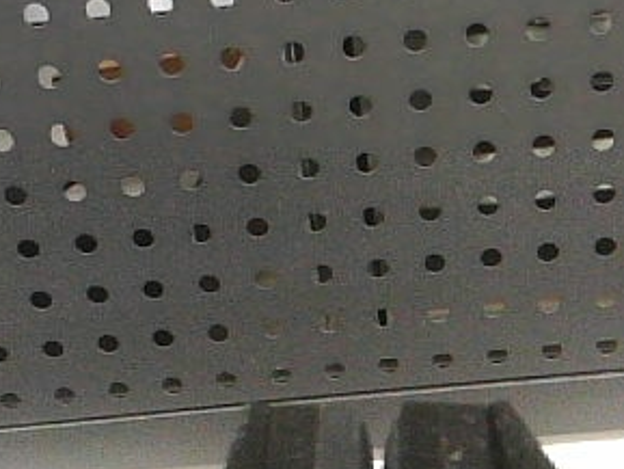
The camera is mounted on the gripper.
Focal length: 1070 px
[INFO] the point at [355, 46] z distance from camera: 275 millimeters
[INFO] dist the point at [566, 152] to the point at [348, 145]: 58 millimeters
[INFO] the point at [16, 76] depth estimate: 279 millimeters
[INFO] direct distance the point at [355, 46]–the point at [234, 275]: 72 millimeters
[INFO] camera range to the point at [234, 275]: 298 millimeters
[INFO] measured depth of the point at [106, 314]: 305 millimeters
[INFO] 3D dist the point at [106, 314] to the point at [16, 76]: 71 millimeters
